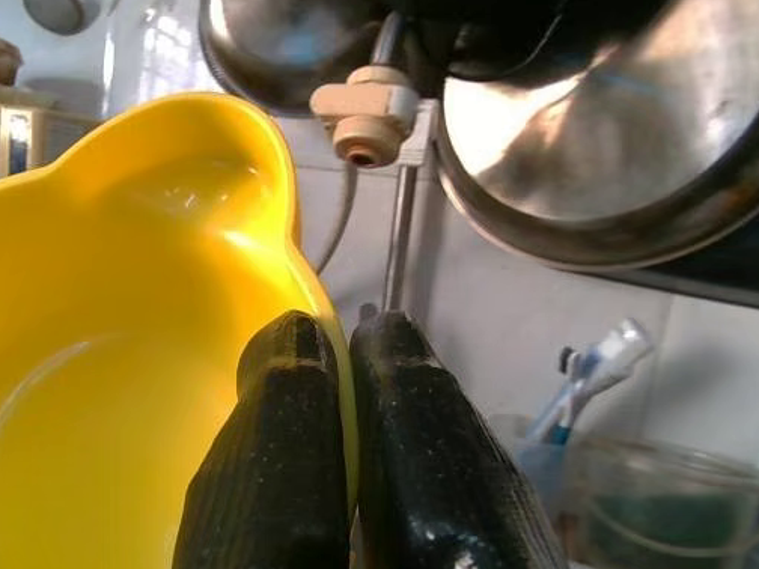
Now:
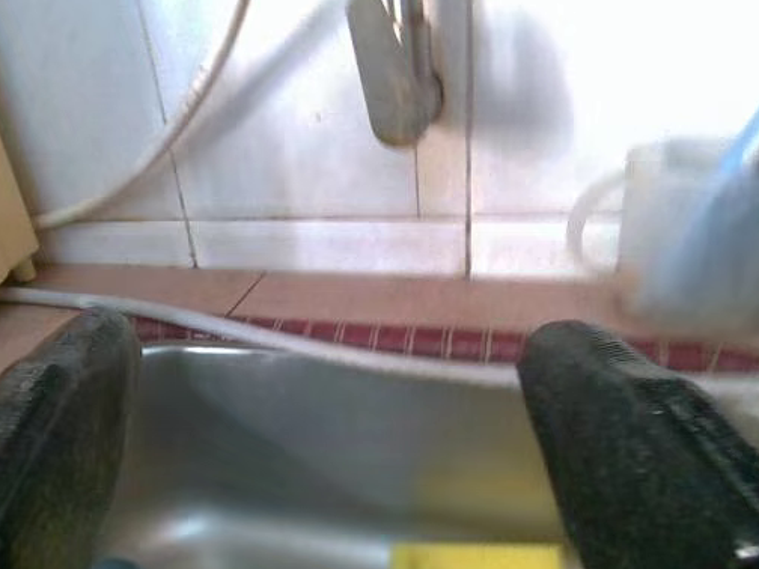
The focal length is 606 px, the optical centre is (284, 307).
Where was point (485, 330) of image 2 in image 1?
hidden
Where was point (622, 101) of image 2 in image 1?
[497, 388]
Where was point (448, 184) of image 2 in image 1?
hidden
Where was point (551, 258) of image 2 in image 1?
hidden
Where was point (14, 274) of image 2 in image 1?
hidden
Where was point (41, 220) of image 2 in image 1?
hidden
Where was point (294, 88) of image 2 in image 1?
hidden
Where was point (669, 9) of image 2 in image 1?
[522, 349]
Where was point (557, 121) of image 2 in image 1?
hidden
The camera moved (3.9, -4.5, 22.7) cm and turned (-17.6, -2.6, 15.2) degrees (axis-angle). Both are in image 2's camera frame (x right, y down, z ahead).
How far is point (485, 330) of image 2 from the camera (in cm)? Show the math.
Same point in image 1: hidden, so can't triangulate
Depth ≈ 31.5 cm
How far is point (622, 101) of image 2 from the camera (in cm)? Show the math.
Same point in image 1: (497, 388)
Lens distortion: small
With the camera's turn undone = (497, 388) rotated by (17.6, 2.6, -15.2) degrees = (522, 137)
Shift in x = 522 - 622 = -100 px
Pixels from centre = 522 - 284 = 238 px
Depth = (focal length * move right - pixels from centre * move ahead) / shift = (606 * 3.9 - 238 * 22.7) / (-100) = (2363.4 - 5402.6) / (-100) = -3039.2 / (-100) = 30.4 cm
